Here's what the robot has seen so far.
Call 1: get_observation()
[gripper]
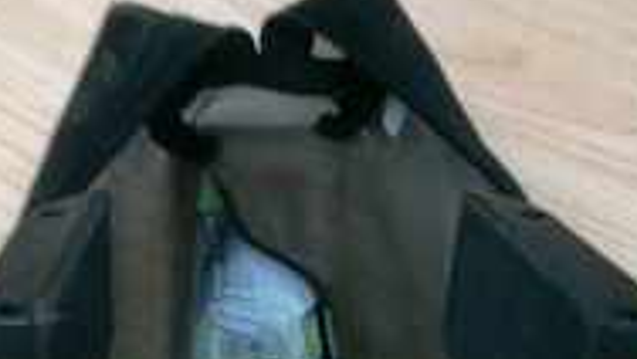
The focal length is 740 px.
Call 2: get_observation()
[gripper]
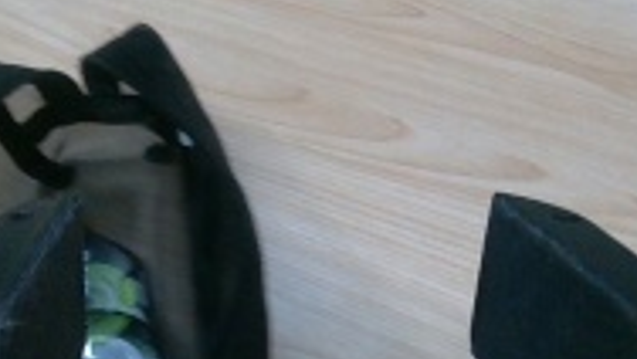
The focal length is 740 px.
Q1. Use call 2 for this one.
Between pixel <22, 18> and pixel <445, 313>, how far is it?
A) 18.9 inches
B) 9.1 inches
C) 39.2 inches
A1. B) 9.1 inches

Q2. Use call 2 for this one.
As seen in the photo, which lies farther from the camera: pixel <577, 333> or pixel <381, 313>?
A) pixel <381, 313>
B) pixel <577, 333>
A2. A) pixel <381, 313>

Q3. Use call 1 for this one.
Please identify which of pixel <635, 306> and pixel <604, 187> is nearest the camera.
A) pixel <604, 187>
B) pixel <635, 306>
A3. B) pixel <635, 306>

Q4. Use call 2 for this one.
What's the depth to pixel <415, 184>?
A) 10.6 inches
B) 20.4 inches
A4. A) 10.6 inches

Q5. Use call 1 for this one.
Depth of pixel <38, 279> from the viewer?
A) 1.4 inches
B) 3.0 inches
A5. B) 3.0 inches

